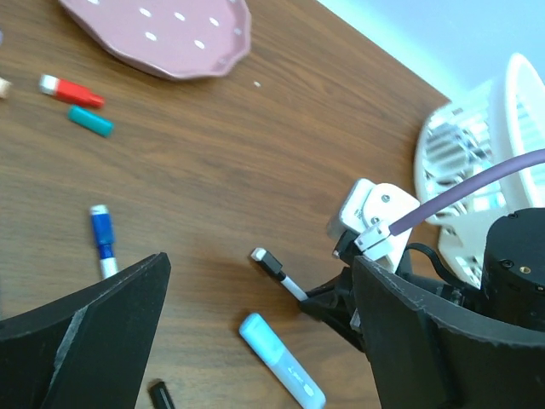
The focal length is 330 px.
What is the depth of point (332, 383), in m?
0.343
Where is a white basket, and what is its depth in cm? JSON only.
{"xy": [502, 121], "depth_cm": 41.3}
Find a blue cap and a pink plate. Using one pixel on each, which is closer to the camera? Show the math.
Blue cap: at (101, 228), depth ≈ 24.0 cm
Pink plate: at (162, 34), depth ≈ 31.5 cm
Compare the depths: 24.0 < 31.5
Closer to the camera: blue cap
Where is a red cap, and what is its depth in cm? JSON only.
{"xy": [75, 92], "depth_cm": 25.4}
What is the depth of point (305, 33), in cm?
46.7
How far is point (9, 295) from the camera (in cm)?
21.0
